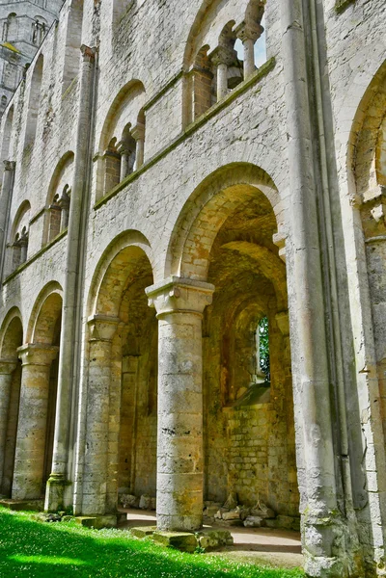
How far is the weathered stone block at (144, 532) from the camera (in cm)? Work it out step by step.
Edges: (130, 531), (155, 530)
Real size ≈ 36.8 cm
Size in the image = √((155 - 130)² + (531 - 530)²) = 25 px
Focal length ≈ 560 px
Distance from the camera = focal length · real size / size in the image = 560 · 36.8 / 25 = 824.3 cm
